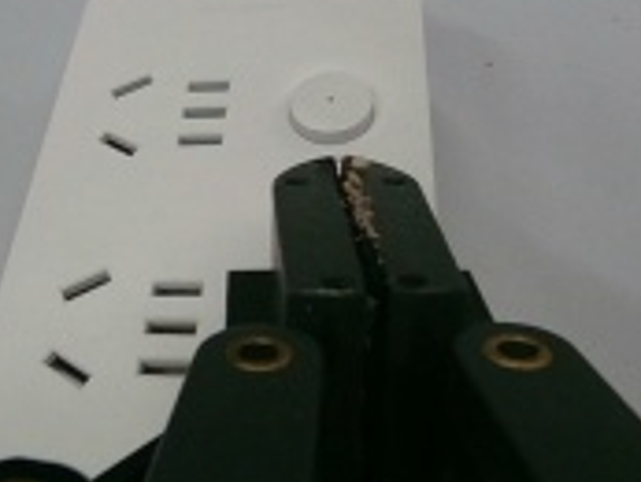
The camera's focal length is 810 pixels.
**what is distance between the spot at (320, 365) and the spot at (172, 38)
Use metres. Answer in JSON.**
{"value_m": 0.091}

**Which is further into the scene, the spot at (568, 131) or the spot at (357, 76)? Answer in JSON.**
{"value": "spot at (568, 131)"}

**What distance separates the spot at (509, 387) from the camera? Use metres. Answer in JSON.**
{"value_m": 0.068}

